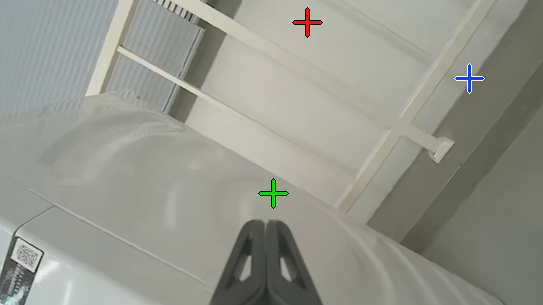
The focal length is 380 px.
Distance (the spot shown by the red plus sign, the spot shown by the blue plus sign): 18.9 inches
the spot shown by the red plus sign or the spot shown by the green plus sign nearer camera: the spot shown by the green plus sign
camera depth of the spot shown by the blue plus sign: 43.3 inches
